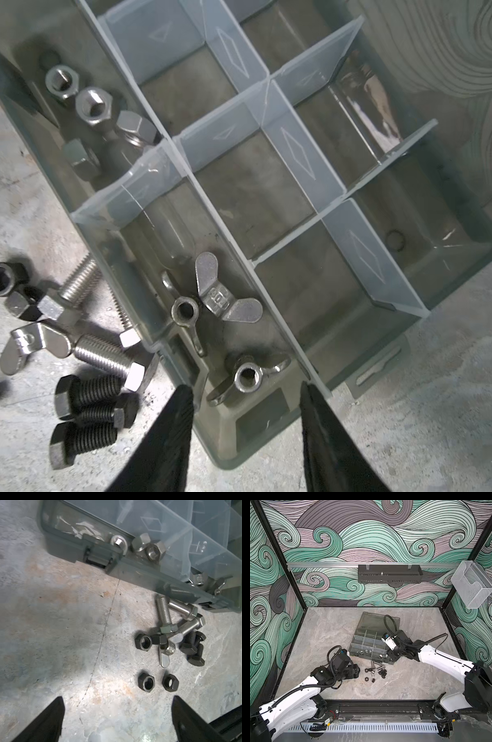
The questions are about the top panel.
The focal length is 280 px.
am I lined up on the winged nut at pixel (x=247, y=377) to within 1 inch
No

